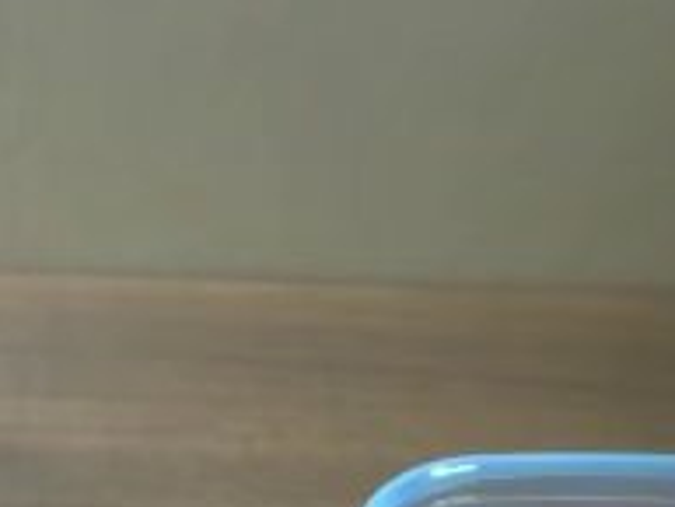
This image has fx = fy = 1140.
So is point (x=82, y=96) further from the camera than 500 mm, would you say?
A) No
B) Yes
B)
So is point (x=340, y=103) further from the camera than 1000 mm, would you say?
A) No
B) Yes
A)
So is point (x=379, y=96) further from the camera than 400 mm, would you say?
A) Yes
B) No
A)
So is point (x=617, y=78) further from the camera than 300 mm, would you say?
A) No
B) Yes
B)
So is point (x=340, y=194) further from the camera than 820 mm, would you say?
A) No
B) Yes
A)
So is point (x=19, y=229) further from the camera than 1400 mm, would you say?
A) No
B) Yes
A)
